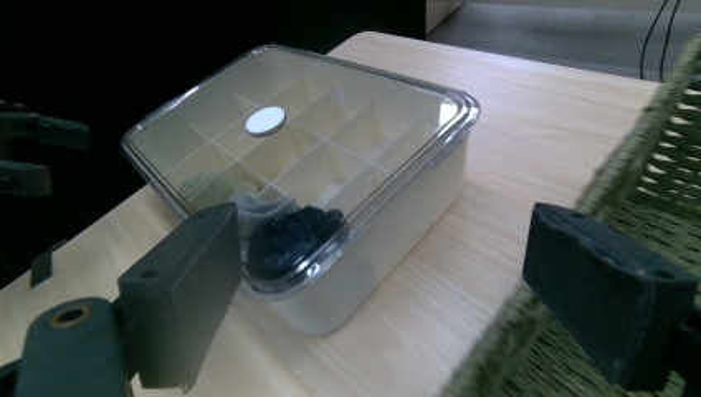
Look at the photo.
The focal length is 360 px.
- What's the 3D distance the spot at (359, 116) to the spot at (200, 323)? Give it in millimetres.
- 287 mm
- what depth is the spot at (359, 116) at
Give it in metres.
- 0.340 m
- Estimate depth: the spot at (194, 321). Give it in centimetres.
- 7.1 cm
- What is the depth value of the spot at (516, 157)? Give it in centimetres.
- 31.9 cm
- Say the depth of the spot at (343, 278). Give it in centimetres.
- 21.8 cm
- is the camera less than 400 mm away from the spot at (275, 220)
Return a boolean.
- true
